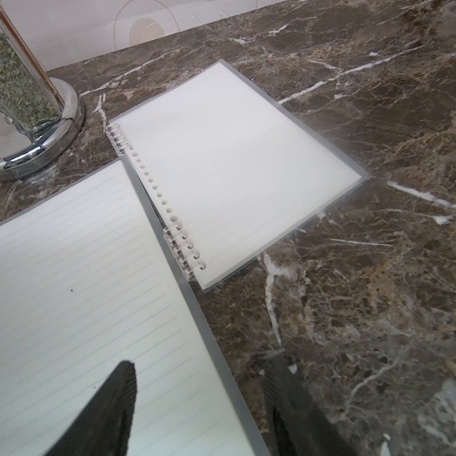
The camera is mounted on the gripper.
**Question:** left/right + up/down from the tool axis to the page seen at (237, 174)
(Unit: m) No need to be exact. Use a full sentence.
**Answer:** Before approaching the page seen at (237, 174), the arm must first move 0.03 meters to the right and 0.03 meters up.

